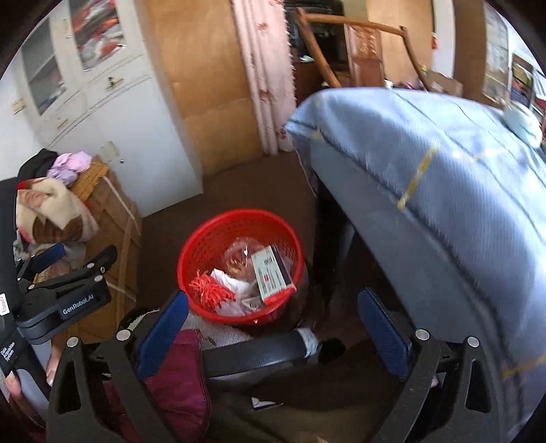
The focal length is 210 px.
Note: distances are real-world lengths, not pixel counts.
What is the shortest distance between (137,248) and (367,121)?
130.1 cm

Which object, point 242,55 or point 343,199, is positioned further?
point 242,55

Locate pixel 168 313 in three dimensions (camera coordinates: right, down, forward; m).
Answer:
(-0.049, 0.037, 0.082)

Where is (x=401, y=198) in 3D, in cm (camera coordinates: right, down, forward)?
(9.2, -2.5, 13.2)

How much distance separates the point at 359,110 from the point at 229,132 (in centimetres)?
151.2

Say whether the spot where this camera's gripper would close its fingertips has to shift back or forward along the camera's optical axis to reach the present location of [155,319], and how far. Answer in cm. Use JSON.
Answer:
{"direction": "back", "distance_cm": 5.6}

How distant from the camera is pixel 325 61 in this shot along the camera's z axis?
0.473m

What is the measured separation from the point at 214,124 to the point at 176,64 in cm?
56.9

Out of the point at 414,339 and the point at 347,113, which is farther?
the point at 347,113

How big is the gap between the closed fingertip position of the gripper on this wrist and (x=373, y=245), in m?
0.127

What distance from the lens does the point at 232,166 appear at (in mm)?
1666

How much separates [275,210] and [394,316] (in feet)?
3.625

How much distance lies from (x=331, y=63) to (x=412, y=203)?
3480 millimetres

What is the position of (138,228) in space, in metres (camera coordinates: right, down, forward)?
(-0.879, -0.023, 1.153)

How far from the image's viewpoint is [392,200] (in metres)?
0.139

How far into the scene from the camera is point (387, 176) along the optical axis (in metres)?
0.141

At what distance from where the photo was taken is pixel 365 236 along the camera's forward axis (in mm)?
214

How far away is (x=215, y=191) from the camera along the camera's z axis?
53.20 inches

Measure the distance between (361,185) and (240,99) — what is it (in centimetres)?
148.1

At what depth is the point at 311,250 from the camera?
3.179ft

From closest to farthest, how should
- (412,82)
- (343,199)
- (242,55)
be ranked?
1. (343,199)
2. (242,55)
3. (412,82)

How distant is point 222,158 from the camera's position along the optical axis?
1595 mm

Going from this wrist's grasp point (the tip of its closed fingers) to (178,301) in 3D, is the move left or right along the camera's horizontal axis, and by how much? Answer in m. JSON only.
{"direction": "left", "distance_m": 0.050}

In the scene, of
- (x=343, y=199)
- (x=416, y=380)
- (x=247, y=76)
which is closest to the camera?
(x=416, y=380)

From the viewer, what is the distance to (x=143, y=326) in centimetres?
6.8

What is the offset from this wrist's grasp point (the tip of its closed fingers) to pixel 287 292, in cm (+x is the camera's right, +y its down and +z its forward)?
(1.6, 4.4, 14.0)

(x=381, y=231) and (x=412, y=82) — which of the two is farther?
(x=412, y=82)
